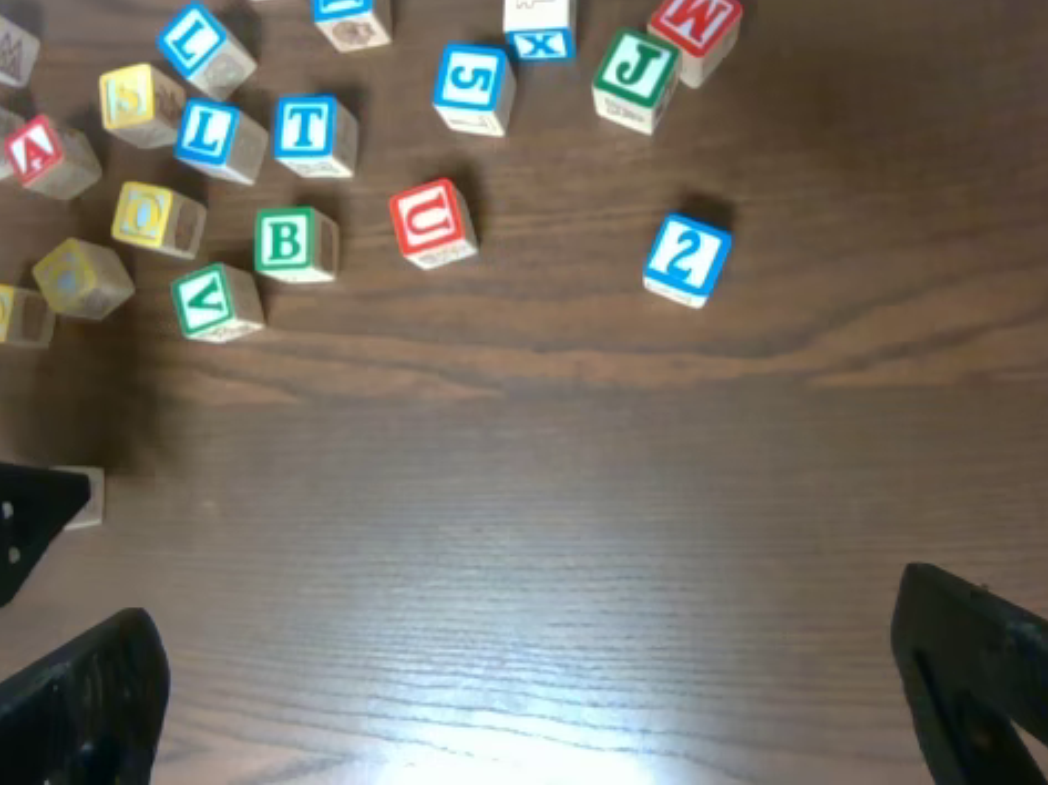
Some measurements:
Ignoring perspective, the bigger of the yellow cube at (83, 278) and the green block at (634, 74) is the yellow cube.
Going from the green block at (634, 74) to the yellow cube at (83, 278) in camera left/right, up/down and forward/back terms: 27.3 cm to the left, 8.2 cm down and 5.1 cm forward.
